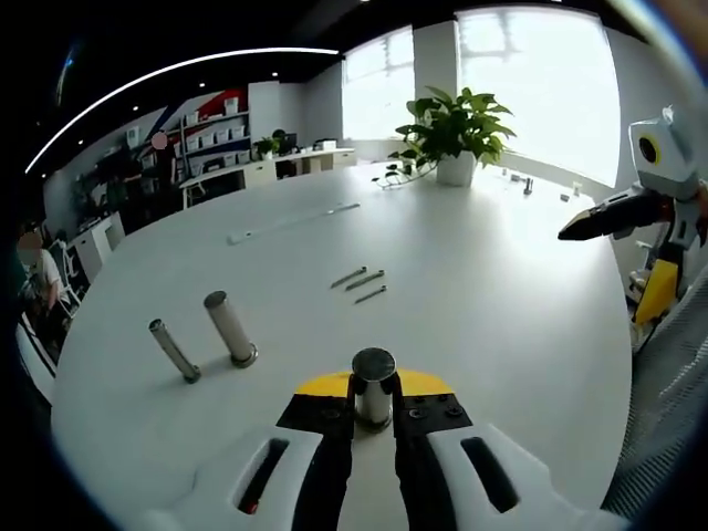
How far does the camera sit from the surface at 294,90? 403.4 centimeters
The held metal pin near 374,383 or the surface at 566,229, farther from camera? the surface at 566,229
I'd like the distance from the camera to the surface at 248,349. 16.5 centimeters
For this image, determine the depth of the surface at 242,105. 363.1 centimeters
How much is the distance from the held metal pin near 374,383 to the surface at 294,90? 601.0 centimeters
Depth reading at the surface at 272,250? 34.1 centimeters
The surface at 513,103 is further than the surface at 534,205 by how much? 96.3 centimeters
